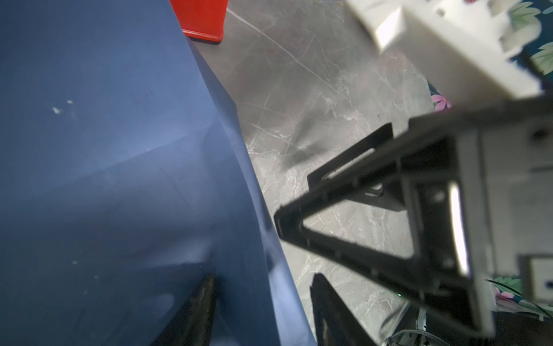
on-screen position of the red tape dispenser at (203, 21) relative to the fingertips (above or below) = above
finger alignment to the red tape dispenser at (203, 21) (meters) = 0.048 to the left; 0.122 up
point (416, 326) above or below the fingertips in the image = below
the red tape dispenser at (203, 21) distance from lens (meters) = 0.156
